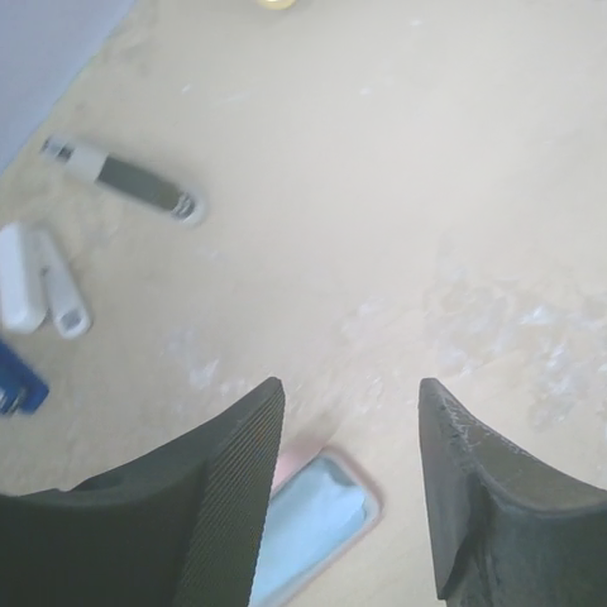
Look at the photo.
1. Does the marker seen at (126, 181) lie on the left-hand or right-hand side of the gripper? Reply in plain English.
Left!
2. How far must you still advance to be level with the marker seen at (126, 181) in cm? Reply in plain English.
The marker seen at (126, 181): 24.9 centimetres.
